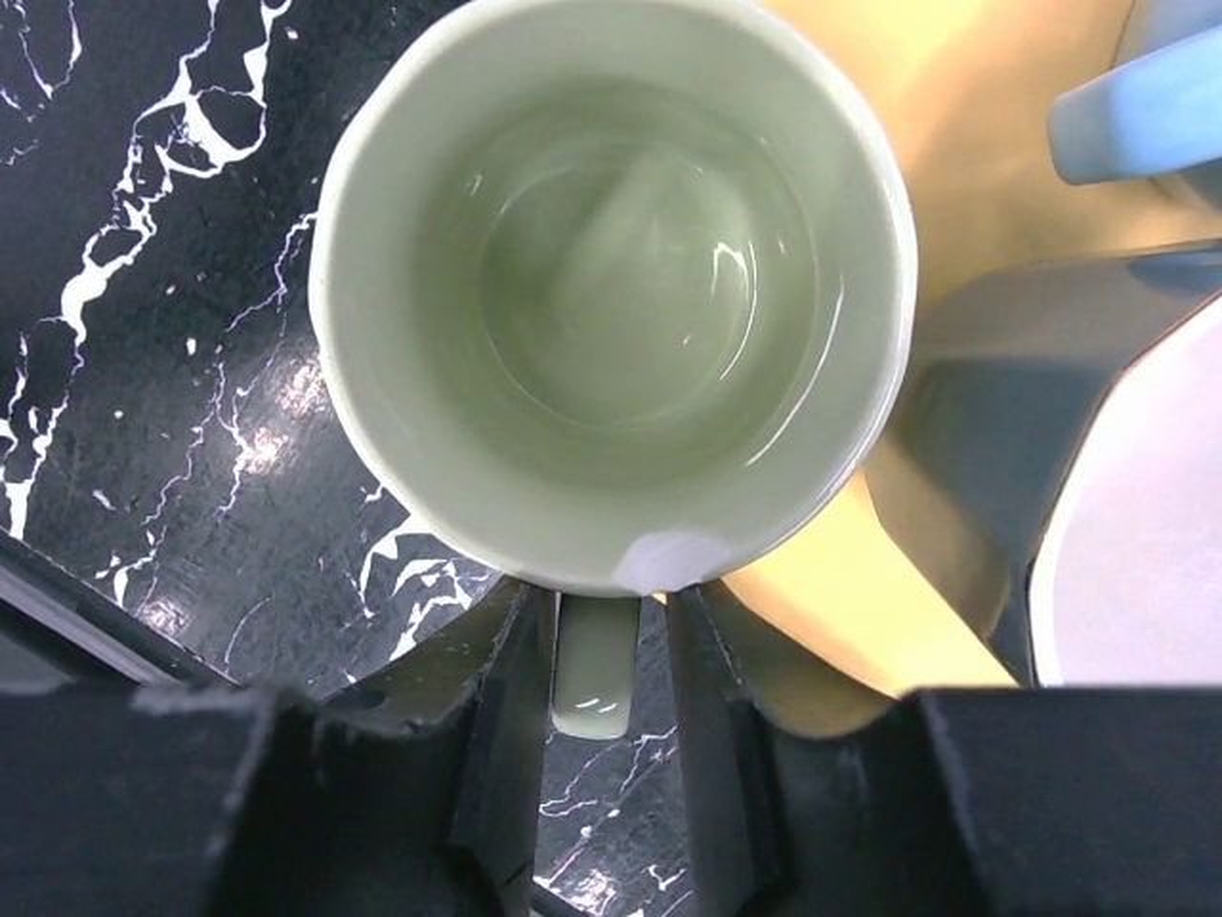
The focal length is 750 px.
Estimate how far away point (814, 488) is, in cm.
11.3
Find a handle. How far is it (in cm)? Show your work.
Position in the image: (1148, 119)
Endpoints: (1128, 62), (1159, 173)
Size in the image = √((1159 − 1128)² + (173 − 62)²) = 115 px
Actual size ≈ 1.5 cm
Depth = focal length × actual size ÷ size in the image = 750 × 1.5 ÷ 115 = 9.8 cm
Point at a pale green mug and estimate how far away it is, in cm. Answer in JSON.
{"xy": [613, 268], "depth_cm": 15.1}
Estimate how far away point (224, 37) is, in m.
0.18
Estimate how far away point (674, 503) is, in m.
0.13
